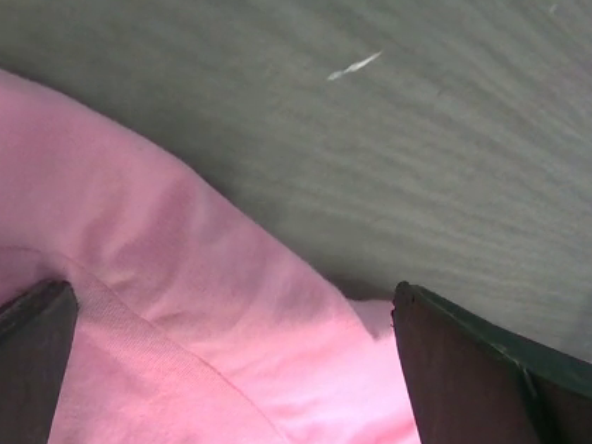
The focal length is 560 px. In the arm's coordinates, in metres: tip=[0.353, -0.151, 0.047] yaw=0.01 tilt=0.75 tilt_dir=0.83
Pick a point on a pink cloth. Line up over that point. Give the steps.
Pink cloth: at (233, 427)
Going straight down, the gripper lands at: (196, 268)
Gap right in the image ≈ 0.013 m
Gap up in the image ≈ -0.067 m
Image right, in the arm's axes = (cos(yaw), sin(yaw)) = (cos(0.01), sin(0.01)) = (1.000, 0.010)
Image up, in the arm's axes = (-sin(yaw), cos(yaw)) = (-0.010, 1.000)
Move = gap right × image right + gap up × image up = 0.013 × (1.000, 0.010) + (-0.067) × (-0.010, 1.000) = (0.014, -0.067) m
Target = tip + move = (0.353, -0.151) + (0.014, -0.067) = (0.367, -0.218) m
Length of the move = √(0.014² + (-0.067)²) = 0.068 m
Lined up before the move (within 0.02 m)? 0.068 ≥ 0.02, so no
